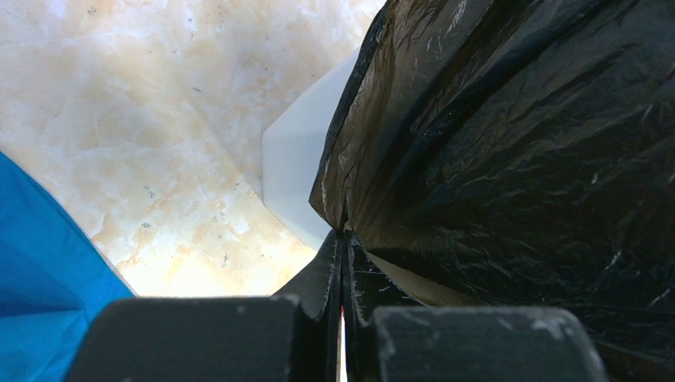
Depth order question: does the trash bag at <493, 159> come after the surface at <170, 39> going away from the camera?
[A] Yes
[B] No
B
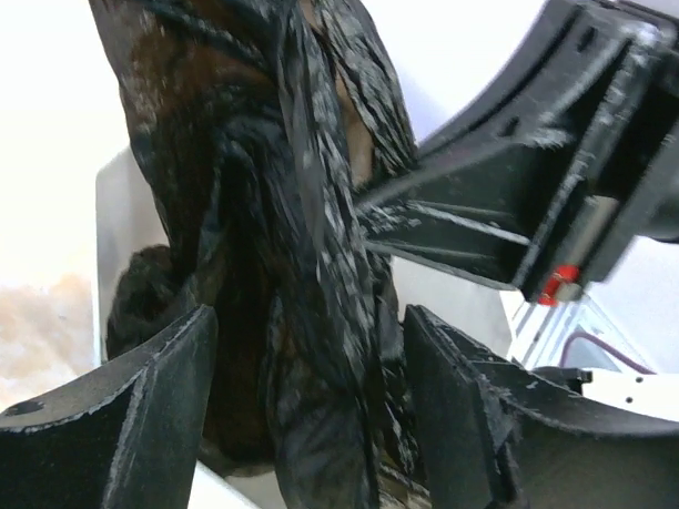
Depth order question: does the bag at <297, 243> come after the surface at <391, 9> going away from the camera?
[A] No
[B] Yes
A
